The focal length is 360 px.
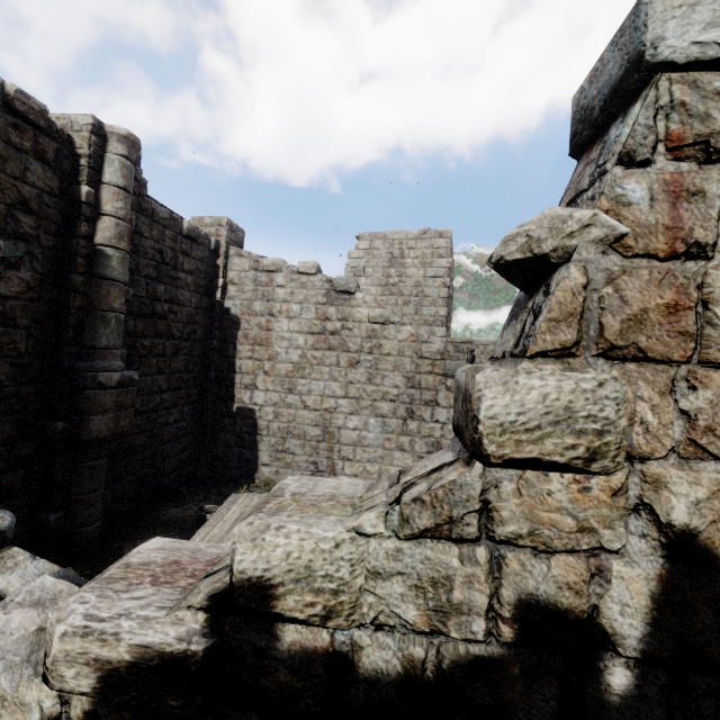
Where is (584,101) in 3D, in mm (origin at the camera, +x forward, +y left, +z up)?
(2332, -1454, 1673)

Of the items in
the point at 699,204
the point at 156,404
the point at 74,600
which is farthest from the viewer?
the point at 156,404

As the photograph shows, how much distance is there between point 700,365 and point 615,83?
5.21ft

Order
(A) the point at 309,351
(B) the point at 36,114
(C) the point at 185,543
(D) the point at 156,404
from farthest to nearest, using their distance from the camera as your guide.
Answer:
(A) the point at 309,351 → (D) the point at 156,404 → (B) the point at 36,114 → (C) the point at 185,543

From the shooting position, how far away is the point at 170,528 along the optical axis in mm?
8125

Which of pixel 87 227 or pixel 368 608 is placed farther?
pixel 87 227

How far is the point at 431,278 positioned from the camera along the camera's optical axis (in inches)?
611

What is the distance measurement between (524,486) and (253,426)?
35.2ft

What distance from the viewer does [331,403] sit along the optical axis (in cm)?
1119

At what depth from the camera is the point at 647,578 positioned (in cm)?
169

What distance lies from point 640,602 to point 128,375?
27.0 ft

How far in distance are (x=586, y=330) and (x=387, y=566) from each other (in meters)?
1.52

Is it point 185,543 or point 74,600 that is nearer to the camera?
point 74,600

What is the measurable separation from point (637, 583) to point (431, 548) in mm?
960

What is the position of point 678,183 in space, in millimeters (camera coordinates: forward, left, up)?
(1715, -1519, 839)

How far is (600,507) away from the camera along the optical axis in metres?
1.72

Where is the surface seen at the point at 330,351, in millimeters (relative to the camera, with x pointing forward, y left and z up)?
(11258, 932, 264)

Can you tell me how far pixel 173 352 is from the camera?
32.5ft

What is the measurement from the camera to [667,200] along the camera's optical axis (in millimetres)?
1718

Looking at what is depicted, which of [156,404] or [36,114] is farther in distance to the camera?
[156,404]

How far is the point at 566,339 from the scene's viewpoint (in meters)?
1.75

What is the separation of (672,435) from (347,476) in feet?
33.2

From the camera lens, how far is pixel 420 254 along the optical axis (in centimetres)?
1568
